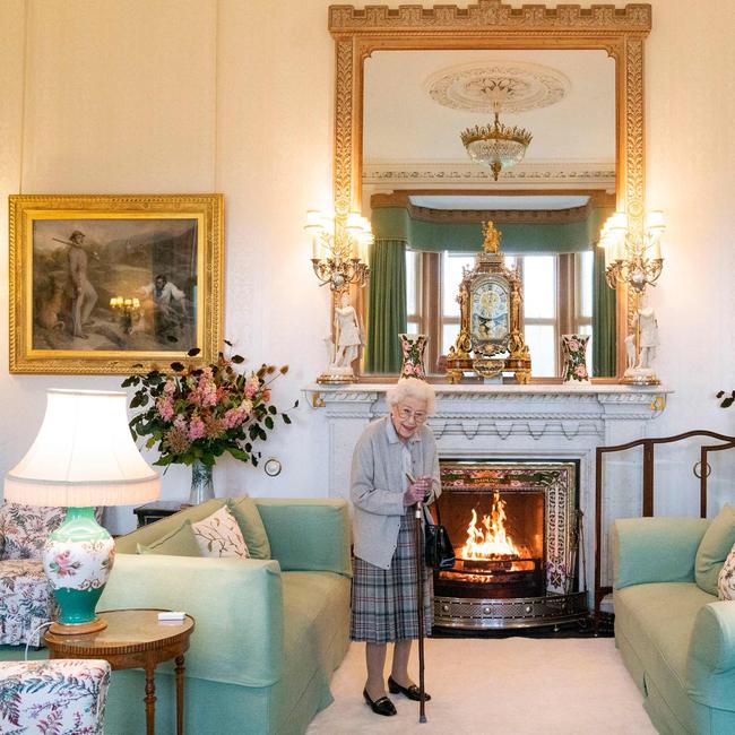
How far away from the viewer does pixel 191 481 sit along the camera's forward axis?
5.75 metres

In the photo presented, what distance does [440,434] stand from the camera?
5828mm

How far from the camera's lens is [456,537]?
6.04m

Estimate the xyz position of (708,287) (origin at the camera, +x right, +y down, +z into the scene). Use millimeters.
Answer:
(2144, -501, 5820)

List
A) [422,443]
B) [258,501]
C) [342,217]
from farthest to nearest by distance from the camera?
1. [342,217]
2. [258,501]
3. [422,443]

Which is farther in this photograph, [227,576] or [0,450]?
[0,450]

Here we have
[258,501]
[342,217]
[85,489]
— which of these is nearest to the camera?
[85,489]

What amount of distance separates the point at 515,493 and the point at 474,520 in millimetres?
321

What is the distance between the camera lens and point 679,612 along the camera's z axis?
4.02 metres

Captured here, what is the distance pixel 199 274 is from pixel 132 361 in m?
0.71

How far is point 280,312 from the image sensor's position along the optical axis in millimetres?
5957

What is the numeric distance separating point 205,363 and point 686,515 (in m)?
3.18

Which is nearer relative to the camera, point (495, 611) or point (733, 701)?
point (733, 701)

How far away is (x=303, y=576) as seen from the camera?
4.69 meters

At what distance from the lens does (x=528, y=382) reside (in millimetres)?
5906

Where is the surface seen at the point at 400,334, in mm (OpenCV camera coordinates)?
(213, -213, 5914)

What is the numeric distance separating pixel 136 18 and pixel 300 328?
2.30 m

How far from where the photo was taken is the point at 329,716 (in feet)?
13.1

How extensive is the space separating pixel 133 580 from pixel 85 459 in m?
0.59

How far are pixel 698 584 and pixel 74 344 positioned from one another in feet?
13.1

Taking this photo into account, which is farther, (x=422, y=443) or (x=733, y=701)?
(x=422, y=443)

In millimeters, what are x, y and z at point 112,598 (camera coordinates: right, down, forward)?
(-940, 852, 3412)

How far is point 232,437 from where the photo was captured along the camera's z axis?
549 cm
